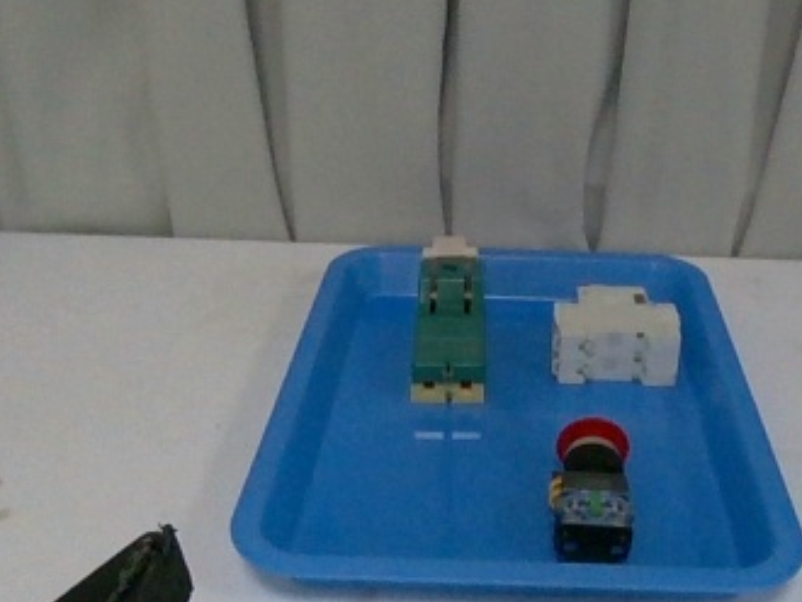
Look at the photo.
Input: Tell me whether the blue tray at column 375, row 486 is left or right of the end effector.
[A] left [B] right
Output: A
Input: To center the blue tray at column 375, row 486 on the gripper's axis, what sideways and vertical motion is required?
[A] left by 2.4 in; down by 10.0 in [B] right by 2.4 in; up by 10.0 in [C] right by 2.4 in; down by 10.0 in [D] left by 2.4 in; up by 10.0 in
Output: A
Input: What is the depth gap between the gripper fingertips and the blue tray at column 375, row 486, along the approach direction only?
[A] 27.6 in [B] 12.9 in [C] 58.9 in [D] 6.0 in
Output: B
